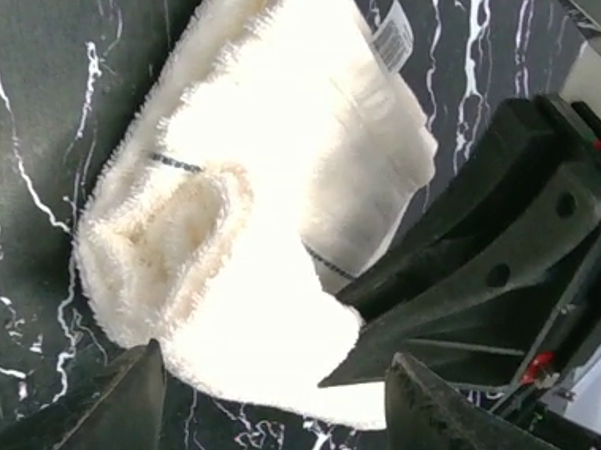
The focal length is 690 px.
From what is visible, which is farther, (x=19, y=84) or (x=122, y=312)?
(x=122, y=312)

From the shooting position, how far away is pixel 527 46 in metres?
0.407

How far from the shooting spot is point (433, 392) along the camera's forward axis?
0.359 feet

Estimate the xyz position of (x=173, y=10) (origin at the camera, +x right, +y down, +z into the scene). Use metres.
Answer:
(-0.039, -0.066, 0.215)

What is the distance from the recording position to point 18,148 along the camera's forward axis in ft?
0.616

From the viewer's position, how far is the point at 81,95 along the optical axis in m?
0.198

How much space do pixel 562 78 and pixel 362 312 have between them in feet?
0.902

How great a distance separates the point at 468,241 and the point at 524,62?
0.646 ft

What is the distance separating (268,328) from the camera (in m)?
0.223

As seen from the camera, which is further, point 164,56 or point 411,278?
point 411,278

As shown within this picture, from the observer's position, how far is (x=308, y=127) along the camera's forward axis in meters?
0.255

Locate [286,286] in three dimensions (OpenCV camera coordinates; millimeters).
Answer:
(-5, 20, 224)

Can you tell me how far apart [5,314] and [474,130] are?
0.274m

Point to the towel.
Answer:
(252, 186)

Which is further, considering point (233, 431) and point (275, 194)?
point (233, 431)

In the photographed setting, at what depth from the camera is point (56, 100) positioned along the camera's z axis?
7.60 inches

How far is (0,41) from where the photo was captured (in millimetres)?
177

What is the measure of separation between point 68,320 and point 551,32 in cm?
34.1
